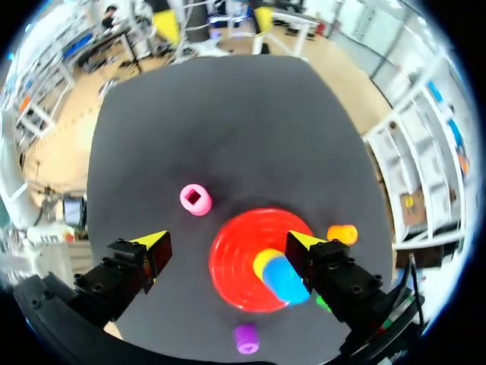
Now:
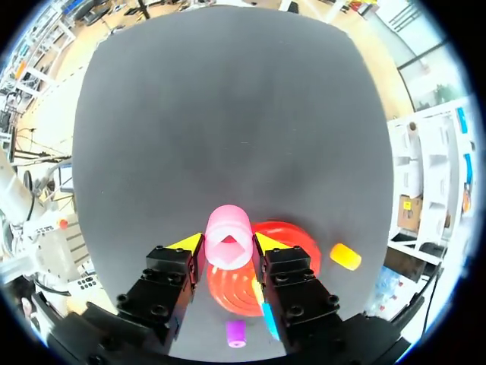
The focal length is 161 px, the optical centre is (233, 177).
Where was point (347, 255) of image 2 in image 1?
[343, 233]
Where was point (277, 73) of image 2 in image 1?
[249, 102]
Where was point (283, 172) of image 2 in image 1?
[264, 170]
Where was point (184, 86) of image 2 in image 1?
[183, 119]
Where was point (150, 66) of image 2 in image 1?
[157, 107]
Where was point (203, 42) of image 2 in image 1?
[194, 88]
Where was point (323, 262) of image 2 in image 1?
hidden
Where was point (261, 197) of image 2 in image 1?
[250, 190]
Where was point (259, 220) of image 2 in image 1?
[251, 208]
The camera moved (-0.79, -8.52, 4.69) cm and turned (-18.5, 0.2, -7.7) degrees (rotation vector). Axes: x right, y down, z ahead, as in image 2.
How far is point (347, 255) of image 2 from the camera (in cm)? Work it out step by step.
Same point in image 1: (343, 233)
Lens distortion: too large to triangulate
Depth ≈ 18.7 cm
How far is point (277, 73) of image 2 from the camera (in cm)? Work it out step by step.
Same point in image 1: (249, 102)
Lens distortion: too large to triangulate
Depth ≈ 20.7 cm
